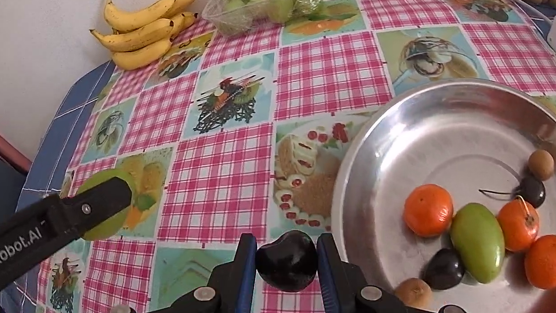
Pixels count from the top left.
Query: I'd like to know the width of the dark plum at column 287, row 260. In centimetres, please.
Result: 2.6 centimetres
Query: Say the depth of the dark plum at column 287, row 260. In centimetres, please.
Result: 10.9 centimetres
